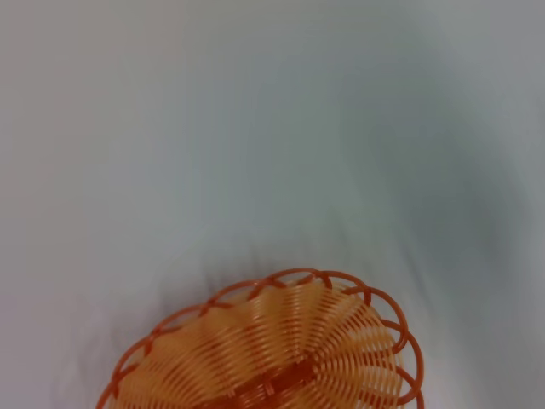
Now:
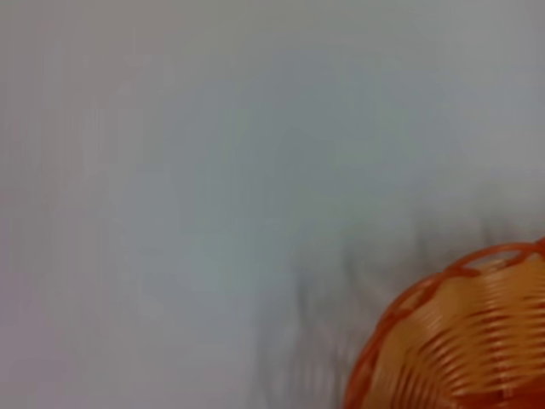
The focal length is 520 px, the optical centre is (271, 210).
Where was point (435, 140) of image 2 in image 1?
[183, 216]
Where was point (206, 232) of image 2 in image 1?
[24, 326]
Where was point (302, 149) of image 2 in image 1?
[83, 249]
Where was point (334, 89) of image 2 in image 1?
[99, 198]
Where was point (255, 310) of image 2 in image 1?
[72, 373]
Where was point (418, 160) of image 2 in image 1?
[173, 234]
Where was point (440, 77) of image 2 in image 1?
[178, 169]
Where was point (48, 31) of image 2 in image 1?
out of view
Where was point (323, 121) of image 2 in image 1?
[95, 224]
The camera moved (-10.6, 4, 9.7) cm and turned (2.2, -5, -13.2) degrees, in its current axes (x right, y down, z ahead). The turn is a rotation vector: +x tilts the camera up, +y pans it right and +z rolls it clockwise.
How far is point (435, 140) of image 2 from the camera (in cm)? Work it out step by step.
Match in image 1: (183, 216)
Lens distortion: small
With the camera's turn undone = (183, 216) rotated by (-2.2, 5, 13.2) degrees = (227, 221)
Parallax in x = 227 − 435 = -208 px
Pixels from centre = 227 − 271 = -44 px
Depth = (focal length × move right − pixels from centre × move ahead) ÷ parallax = (520 × (-10.6) − (-44) × 9.7) ÷ (-208) = (-5512 − (-426.8)) ÷ (-208) = -5085.2 ÷ (-208) = 24.4 cm
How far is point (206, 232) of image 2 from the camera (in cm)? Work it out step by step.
Match in image 1: (24, 326)
Lens distortion: small
With the camera's turn undone = (24, 326) rotated by (-2.2, 5, 13.2) degrees = (54, 289)
Parallax in x = 54 − 206 = -152 px
Pixels from centre = 54 − 271 = -217 px
Depth = (focal length × move right − pixels from centre × move ahead) ÷ parallax = (520 × (-10.6) − (-217) × 9.7) ÷ (-152) = (-5512 − (-2104.9)) ÷ (-152) = -3407.1 ÷ (-152) = 22.4 cm
